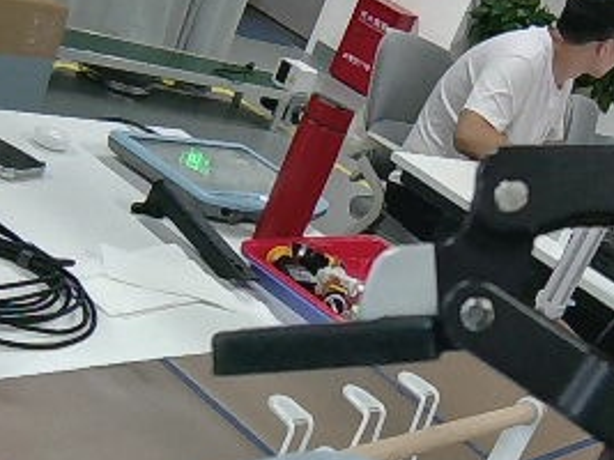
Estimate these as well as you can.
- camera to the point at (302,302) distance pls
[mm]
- About 1284 millimeters
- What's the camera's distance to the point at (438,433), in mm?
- About 599 millimeters
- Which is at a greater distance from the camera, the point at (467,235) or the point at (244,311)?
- The point at (244,311)
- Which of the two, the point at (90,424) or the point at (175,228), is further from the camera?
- The point at (175,228)
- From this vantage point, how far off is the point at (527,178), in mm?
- About 170 millimeters
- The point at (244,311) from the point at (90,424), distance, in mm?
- About 473 millimeters
